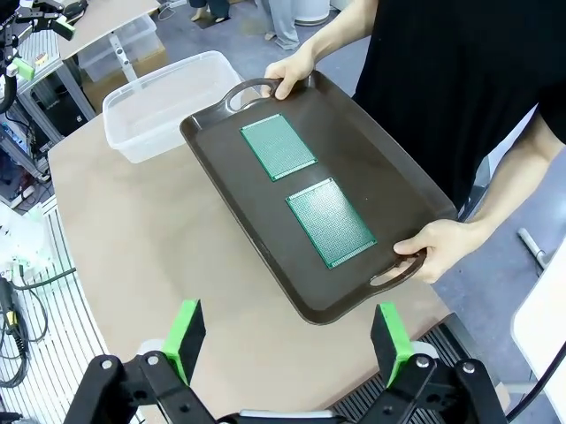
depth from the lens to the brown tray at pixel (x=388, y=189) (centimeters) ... 47.5
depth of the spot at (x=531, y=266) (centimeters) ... 145.6
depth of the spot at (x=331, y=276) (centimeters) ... 41.0
